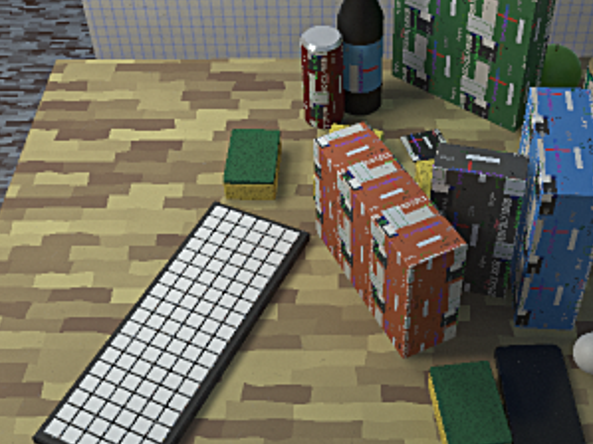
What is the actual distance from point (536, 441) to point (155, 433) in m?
0.37

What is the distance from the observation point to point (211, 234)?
1.09 meters

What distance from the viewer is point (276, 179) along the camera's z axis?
114.6 centimetres

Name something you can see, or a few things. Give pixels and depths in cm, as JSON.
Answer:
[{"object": "sponge", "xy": [252, 165], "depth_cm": 113.6}, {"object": "box", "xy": [558, 209], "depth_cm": 85.7}]

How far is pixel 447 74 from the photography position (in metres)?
1.23

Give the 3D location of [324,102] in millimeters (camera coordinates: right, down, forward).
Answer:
(36, -155, 1189)

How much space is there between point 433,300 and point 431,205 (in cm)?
9.5

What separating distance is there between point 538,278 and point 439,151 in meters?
0.16

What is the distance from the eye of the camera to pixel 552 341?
3.210 ft

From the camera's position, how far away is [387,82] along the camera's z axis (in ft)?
4.24

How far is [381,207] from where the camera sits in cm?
91.8

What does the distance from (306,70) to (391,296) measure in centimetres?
36.1

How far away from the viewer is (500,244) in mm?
961

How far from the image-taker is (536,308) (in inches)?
38.01

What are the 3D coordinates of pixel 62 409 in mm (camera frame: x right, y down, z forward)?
(-233, 187, 929)
